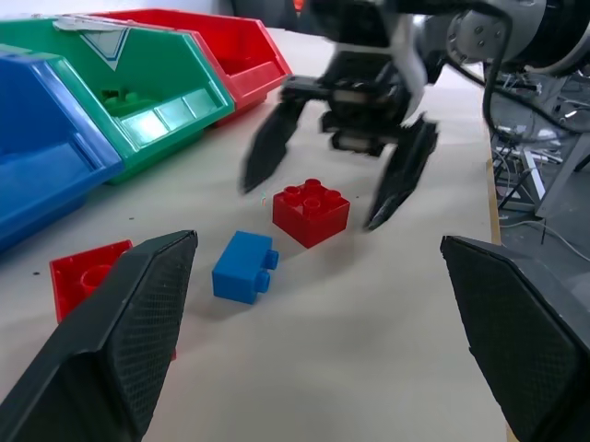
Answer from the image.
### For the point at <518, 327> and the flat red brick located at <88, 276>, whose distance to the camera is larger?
flat red brick located at <88, 276>

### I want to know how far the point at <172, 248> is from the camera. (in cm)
8.4

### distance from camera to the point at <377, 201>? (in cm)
19.3

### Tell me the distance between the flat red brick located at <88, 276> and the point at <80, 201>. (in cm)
9.1

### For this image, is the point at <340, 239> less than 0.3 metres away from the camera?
Yes

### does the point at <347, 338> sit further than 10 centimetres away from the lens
Yes

